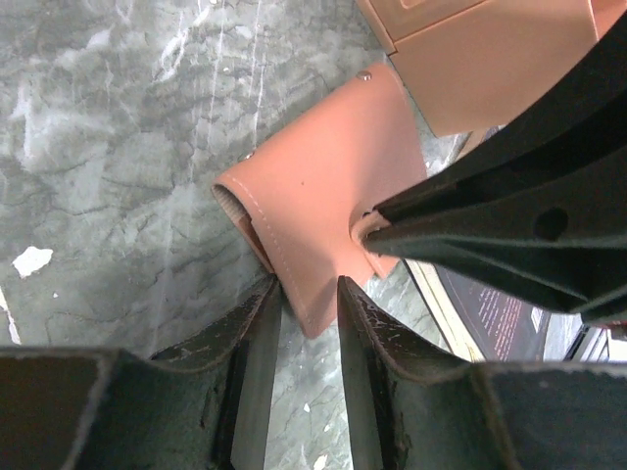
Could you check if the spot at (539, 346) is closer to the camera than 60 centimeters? Yep.
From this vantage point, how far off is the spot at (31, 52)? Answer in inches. Approximately 3.9 inches.
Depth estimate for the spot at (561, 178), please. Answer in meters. Approximately 0.093 meters.
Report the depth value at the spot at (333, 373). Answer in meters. Approximately 0.177 meters.
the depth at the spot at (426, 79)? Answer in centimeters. Approximately 20.8 centimeters.
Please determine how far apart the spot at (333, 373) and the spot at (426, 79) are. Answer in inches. Approximately 6.3 inches.
